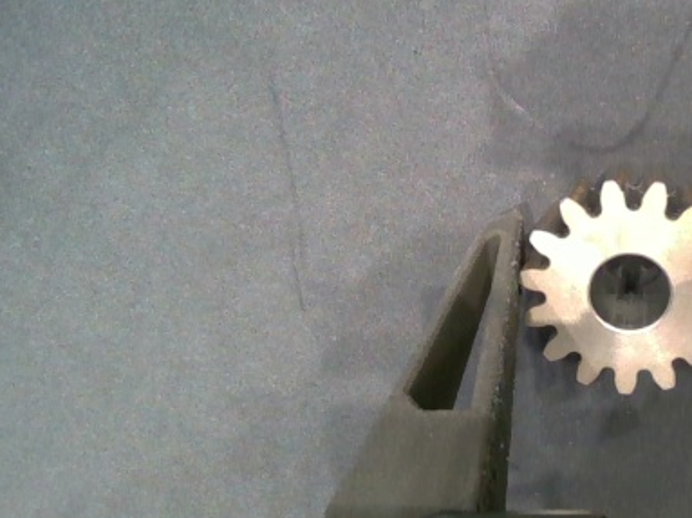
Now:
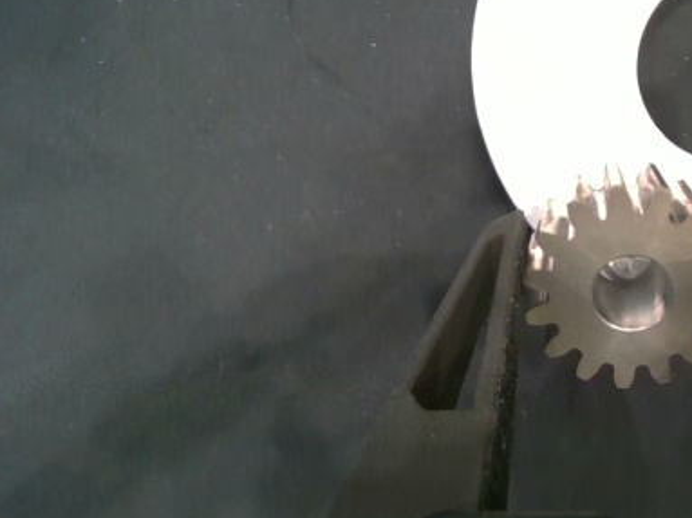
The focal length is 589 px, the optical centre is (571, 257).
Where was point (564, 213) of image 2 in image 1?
moved
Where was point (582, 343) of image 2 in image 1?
moved
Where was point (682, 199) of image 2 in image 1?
moved
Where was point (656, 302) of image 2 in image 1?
moved
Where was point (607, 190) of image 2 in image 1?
moved
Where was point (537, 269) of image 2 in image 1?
moved
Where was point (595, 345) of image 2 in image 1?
moved
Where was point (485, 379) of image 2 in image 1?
on the gripper
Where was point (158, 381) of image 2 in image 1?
out of view
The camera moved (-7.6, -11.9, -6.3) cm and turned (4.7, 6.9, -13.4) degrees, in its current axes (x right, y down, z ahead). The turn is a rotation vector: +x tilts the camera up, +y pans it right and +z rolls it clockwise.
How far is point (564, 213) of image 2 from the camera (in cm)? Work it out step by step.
In image 1: it moved, so can't triangulate
Depth ≈ 11.3 cm
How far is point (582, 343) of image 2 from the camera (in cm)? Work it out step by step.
In image 1: it moved, so can't triangulate
Depth ≈ 11.5 cm
